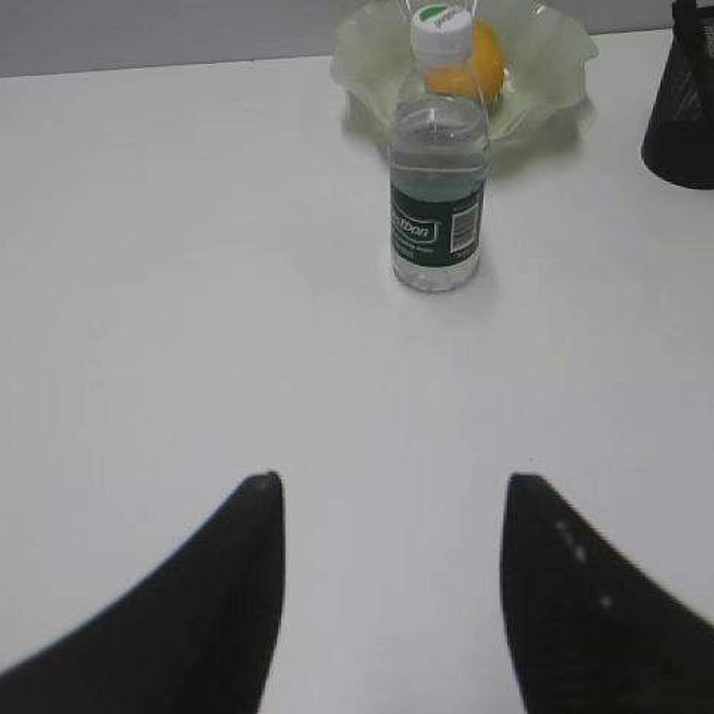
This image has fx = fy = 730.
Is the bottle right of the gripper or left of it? right
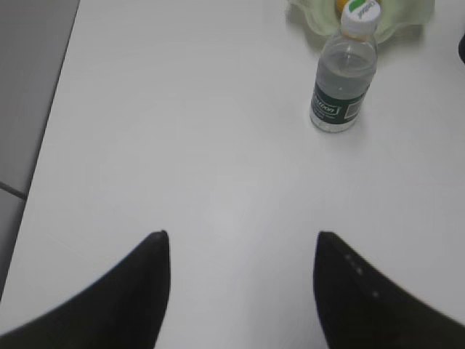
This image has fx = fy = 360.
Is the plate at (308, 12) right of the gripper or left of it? right
